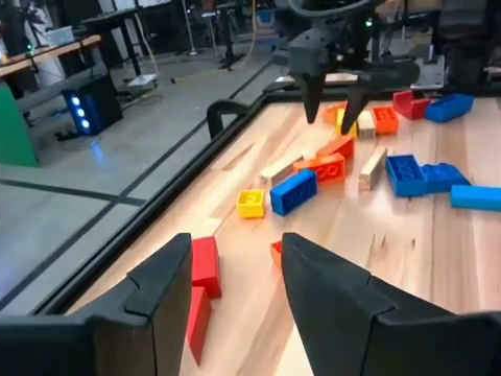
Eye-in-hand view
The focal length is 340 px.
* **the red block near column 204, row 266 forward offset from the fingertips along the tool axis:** 19 centimetres
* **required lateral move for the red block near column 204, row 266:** Left
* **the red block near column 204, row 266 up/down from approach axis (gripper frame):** Down by 13 centimetres
